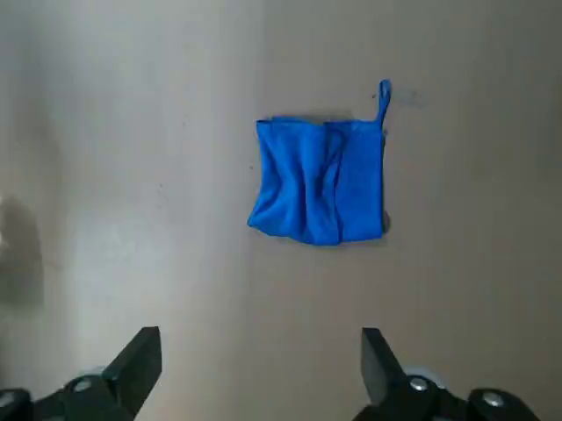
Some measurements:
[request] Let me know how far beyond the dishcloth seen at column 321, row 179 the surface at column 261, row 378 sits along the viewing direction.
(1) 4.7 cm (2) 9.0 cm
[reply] (2) 9.0 cm
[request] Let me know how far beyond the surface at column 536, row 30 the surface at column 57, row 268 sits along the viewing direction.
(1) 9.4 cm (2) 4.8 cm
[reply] (1) 9.4 cm
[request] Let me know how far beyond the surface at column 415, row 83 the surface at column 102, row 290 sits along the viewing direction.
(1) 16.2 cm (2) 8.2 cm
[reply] (2) 8.2 cm
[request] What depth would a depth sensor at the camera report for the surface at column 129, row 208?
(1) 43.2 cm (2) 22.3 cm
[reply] (1) 43.2 cm
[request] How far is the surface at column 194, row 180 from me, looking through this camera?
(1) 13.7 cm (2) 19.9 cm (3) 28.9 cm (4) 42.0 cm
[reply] (4) 42.0 cm
